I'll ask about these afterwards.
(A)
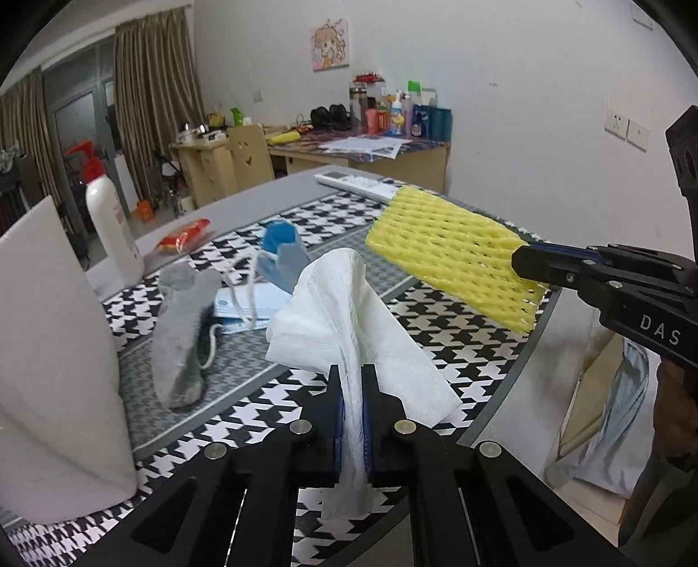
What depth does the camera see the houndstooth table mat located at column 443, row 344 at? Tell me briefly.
19.9 cm or so.
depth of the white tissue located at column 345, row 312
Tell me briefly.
Approximately 11.9 cm.
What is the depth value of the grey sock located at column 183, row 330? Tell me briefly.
18.2 cm from the camera.
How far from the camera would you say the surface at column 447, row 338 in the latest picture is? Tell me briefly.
Roughly 20.4 cm from the viewpoint.
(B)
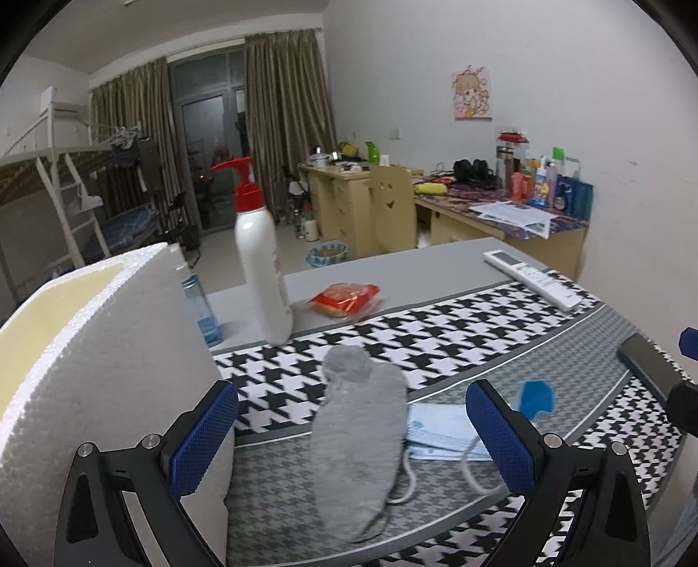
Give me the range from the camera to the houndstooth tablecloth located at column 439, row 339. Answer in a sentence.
Its depth is about 28.1 cm.
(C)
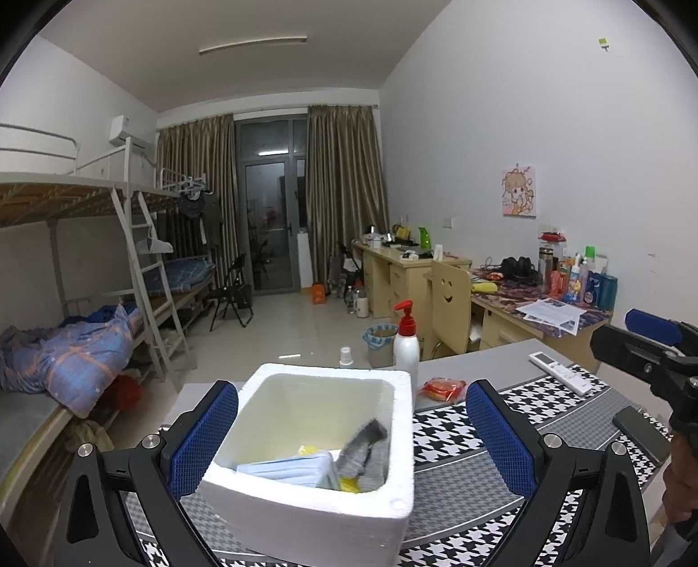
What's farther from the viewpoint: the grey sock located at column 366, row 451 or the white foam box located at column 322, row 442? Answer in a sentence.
The white foam box is the farther one.
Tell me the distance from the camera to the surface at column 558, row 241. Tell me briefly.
Looks like 107.4 cm.
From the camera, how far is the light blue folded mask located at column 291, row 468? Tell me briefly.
Depth: 18.1 cm.
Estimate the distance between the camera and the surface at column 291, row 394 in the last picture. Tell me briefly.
Depth: 29.6 cm.
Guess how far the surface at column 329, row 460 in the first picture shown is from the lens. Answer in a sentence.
The depth is 6.7 cm.
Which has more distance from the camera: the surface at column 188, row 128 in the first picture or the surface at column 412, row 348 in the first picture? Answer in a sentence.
It's the surface at column 188, row 128 in the first picture.
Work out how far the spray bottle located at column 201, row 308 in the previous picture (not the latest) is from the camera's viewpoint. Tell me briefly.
28.8 cm from the camera.
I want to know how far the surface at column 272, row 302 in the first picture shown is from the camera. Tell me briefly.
Estimated at 22.7 cm.
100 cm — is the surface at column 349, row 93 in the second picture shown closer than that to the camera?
no
